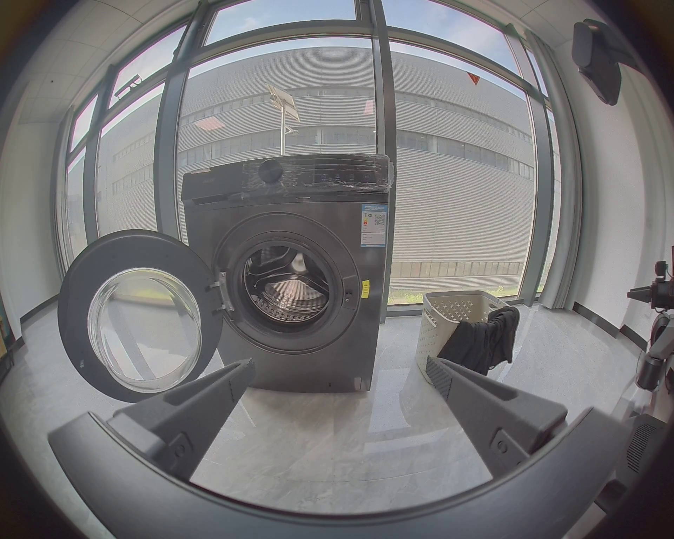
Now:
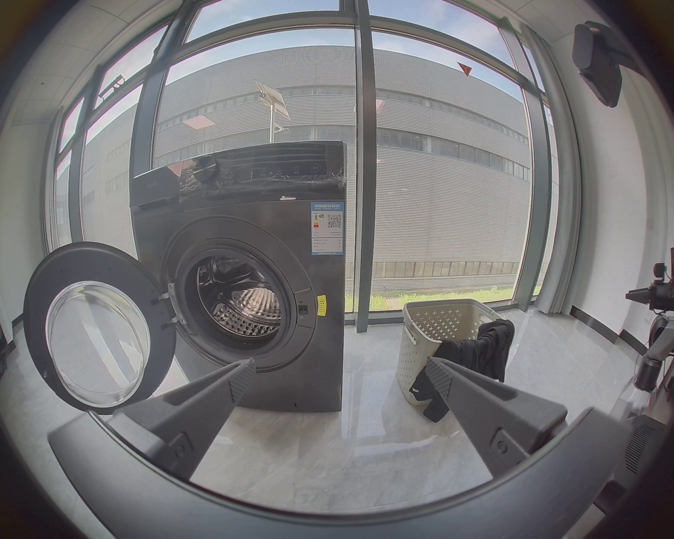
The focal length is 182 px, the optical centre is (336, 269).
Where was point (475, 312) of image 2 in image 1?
[485, 302]
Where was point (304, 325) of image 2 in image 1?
[348, 307]
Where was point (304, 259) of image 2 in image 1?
[354, 250]
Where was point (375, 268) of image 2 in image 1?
[392, 264]
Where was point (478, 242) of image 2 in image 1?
[485, 241]
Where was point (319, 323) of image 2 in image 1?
[361, 305]
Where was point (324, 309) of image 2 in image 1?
[367, 292]
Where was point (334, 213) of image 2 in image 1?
[380, 213]
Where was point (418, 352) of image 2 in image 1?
[438, 333]
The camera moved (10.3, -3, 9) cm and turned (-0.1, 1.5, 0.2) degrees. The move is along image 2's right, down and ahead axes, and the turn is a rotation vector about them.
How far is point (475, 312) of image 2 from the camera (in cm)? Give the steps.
Match in image 1: (485, 302)
Lens distortion: too large to triangulate
Estimated depth: about 68.0 cm
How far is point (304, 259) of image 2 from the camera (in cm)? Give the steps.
Match in image 1: (354, 250)
Lens distortion: small
Without the rotation = (354, 250) rotated by (0.1, -1.5, -0.2) degrees = (349, 250)
Shift in x = 349 - 304 = 45 px
Pixels from centre = 349 - 336 = 13 px
Depth = (focal length * move right - pixels from centre * move ahead) / shift = (182 * 10.3 - 13 * 9) / 45 = (1874.6 - 117) / 45 = 1757.6 / 45 = 39.1 cm
